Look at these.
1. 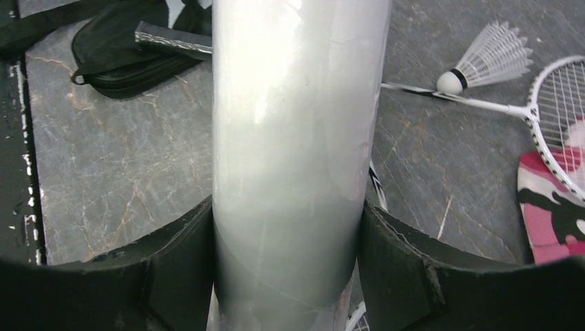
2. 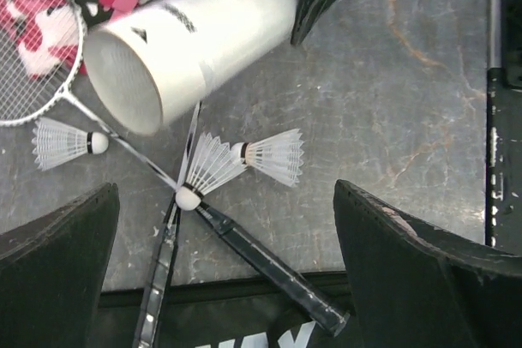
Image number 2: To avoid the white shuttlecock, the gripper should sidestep right.
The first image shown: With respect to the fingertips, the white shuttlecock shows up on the right side of the frame.
